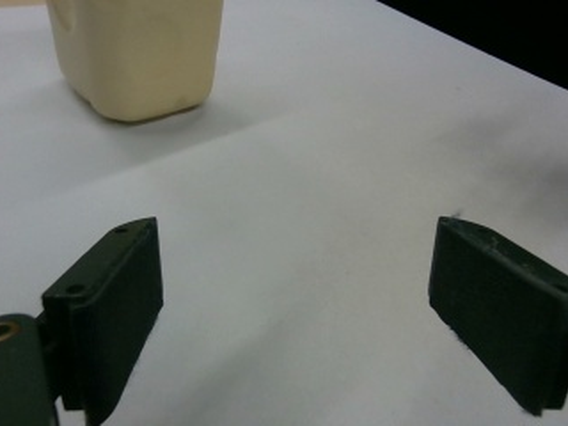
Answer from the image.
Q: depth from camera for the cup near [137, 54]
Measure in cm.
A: I'd estimate 20.4 cm.
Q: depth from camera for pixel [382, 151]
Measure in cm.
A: I'd estimate 28.6 cm.
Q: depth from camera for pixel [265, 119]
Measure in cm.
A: I'd estimate 28.3 cm.
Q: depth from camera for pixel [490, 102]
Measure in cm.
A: I'd estimate 40.2 cm.
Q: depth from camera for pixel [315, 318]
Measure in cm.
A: I'd estimate 17.3 cm.
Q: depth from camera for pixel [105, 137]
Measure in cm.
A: I'd estimate 22.8 cm.
